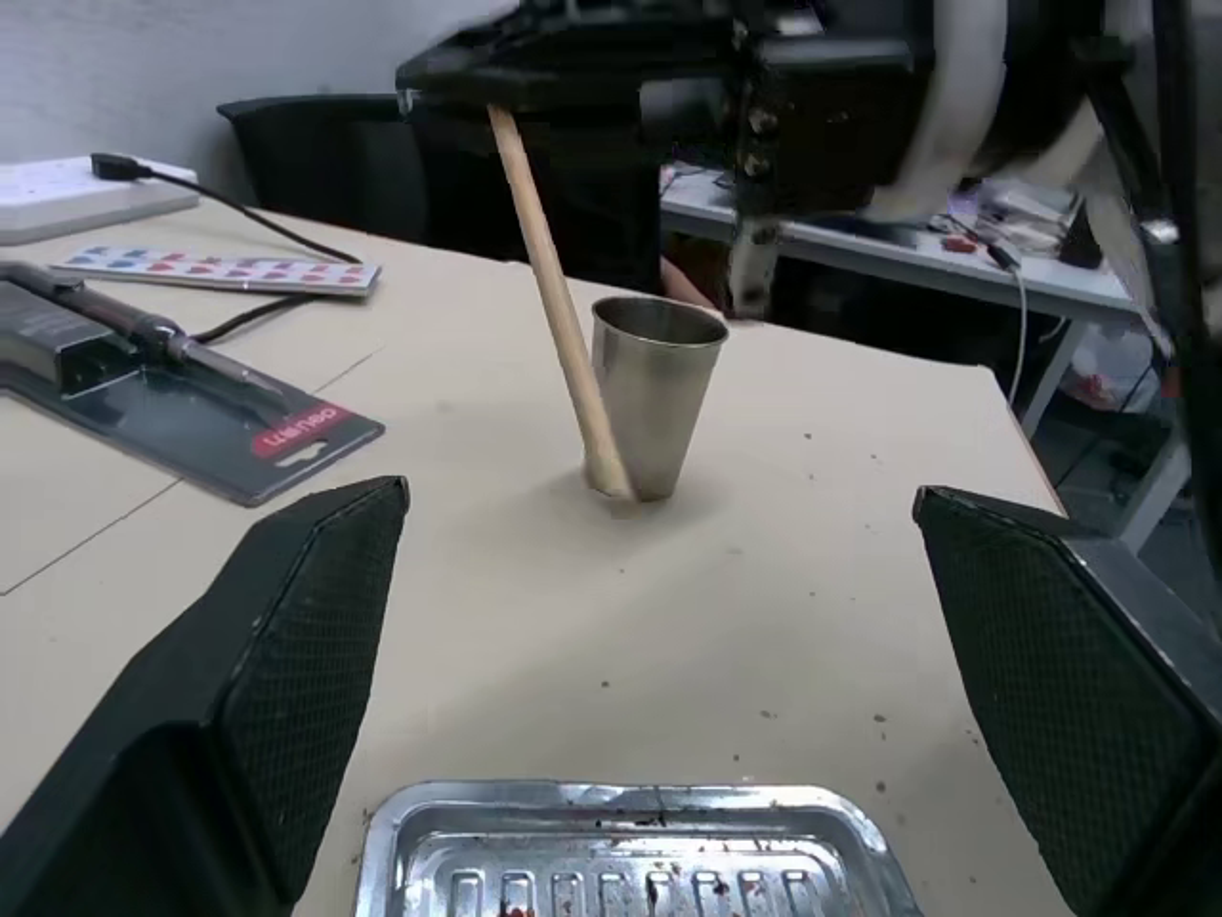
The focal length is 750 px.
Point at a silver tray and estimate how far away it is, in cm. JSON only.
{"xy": [516, 849], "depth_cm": 19.7}
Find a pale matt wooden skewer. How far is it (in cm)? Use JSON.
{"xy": [527, 214], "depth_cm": 16.3}
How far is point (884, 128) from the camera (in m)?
0.149
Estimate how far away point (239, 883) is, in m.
0.062
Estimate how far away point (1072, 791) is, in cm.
6.9
